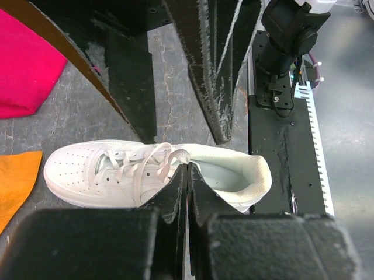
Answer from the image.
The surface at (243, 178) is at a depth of 28.7 cm.
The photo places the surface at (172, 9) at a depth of 8.2 cm.
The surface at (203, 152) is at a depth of 27.2 cm.
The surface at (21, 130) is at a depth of 35.2 cm.
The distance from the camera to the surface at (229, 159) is 27.9 cm.
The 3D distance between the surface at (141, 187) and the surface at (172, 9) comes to 20.6 cm.
